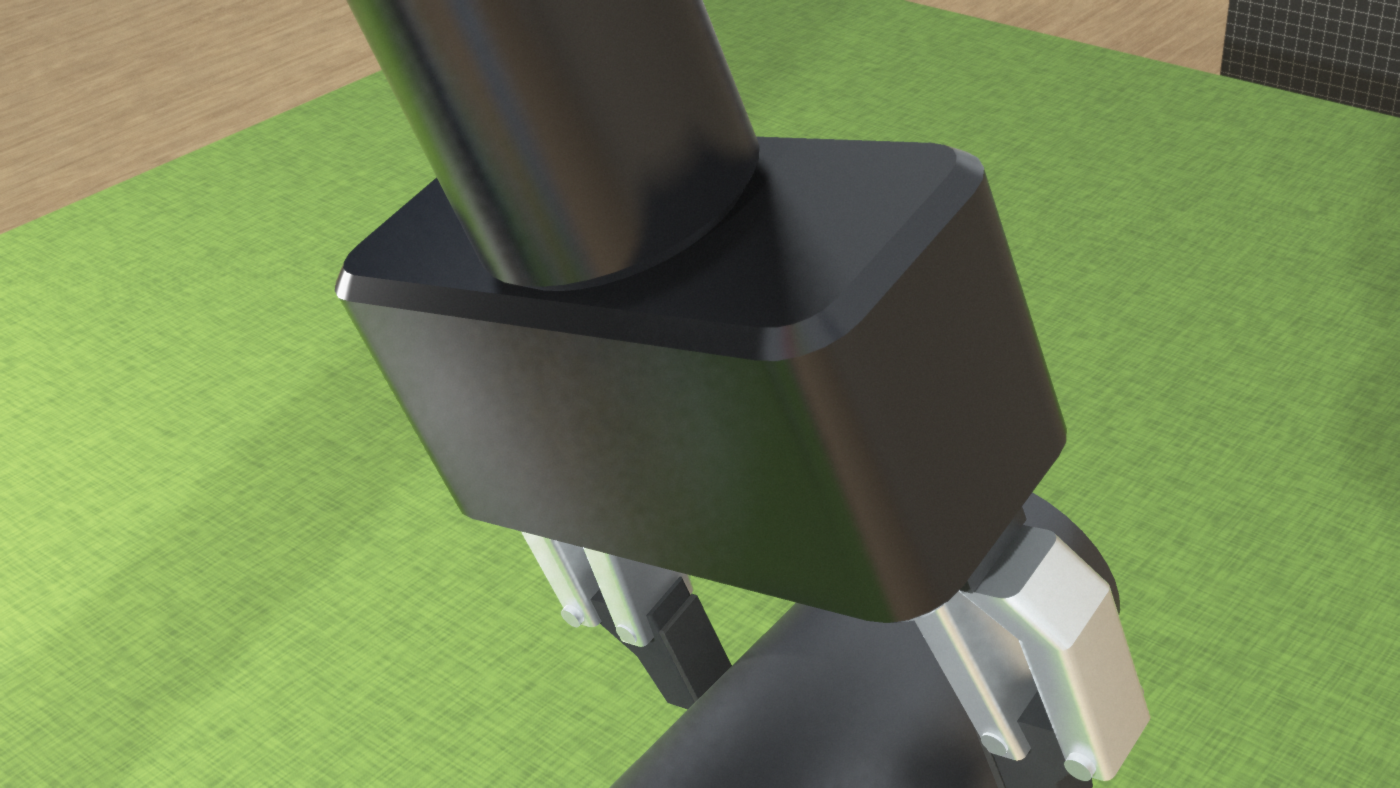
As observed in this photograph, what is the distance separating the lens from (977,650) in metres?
0.272

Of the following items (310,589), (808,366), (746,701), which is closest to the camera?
(808,366)

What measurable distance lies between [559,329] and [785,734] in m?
0.087

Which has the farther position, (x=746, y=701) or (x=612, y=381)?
(x=746, y=701)

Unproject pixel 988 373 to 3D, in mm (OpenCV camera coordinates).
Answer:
(39, -3, 246)

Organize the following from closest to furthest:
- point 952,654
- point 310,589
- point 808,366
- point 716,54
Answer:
1. point 808,366
2. point 716,54
3. point 952,654
4. point 310,589

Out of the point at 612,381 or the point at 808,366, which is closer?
the point at 808,366

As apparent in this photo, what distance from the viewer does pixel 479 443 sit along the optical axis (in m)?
0.285

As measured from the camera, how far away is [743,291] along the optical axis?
233mm

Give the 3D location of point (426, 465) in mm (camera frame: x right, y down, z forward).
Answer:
(-157, 41, 1032)

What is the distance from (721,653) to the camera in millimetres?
346

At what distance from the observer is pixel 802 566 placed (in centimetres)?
25.0

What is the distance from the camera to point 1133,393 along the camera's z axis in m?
1.068

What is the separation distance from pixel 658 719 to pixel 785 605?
0.103 metres

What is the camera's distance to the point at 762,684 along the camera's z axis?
1.008 ft

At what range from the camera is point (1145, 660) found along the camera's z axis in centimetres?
87.0

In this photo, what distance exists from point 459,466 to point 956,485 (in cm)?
9.0

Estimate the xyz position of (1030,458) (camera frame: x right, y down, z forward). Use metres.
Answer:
(0.047, 0.009, 0.257)

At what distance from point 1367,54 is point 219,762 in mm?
1703

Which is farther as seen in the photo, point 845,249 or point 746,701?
point 746,701

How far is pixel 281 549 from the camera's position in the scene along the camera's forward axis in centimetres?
97.0

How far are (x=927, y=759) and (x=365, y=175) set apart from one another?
112.5 centimetres

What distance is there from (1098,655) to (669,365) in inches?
3.11
